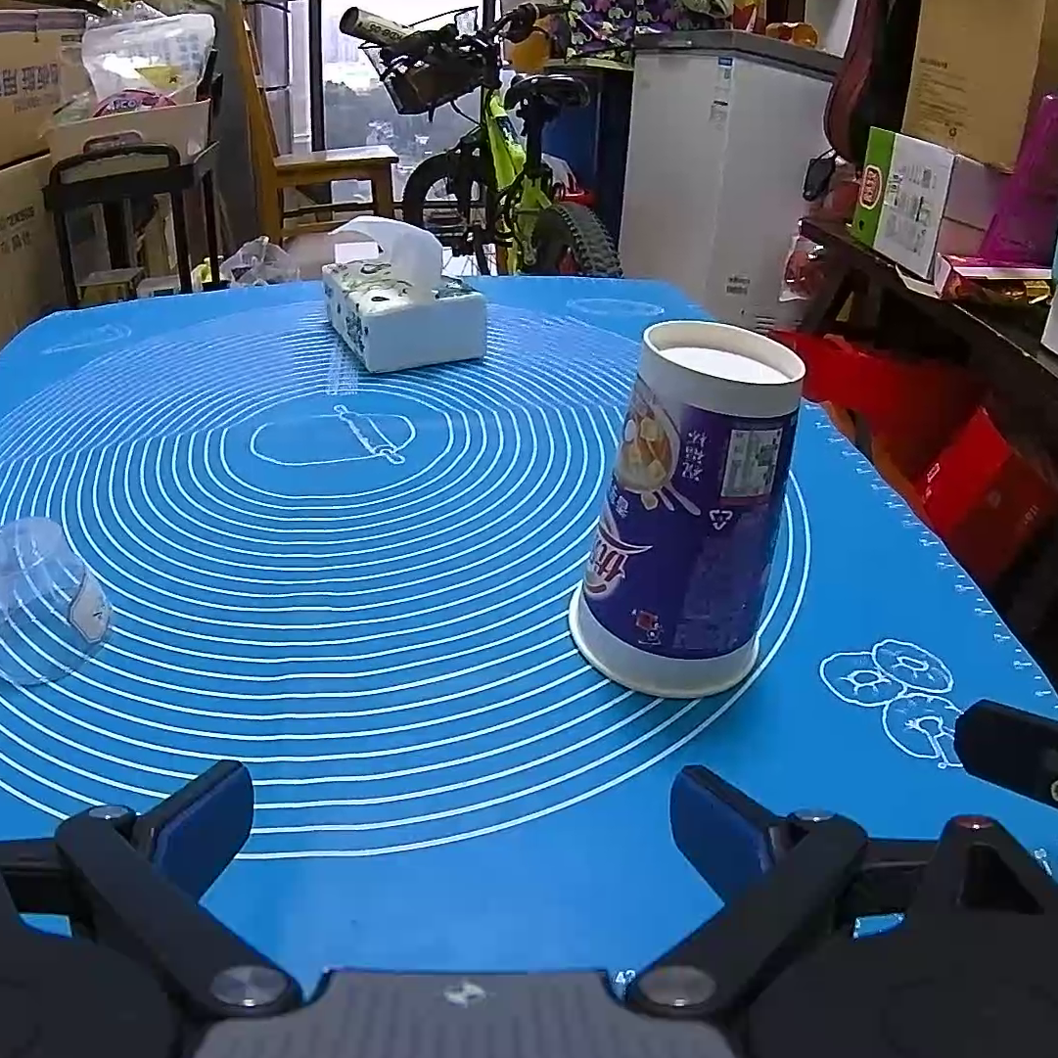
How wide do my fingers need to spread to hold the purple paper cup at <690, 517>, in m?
0.062
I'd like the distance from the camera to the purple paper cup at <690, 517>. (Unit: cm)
22.8
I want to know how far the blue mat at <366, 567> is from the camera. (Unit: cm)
32.5
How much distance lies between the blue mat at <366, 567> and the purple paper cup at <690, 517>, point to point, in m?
0.153
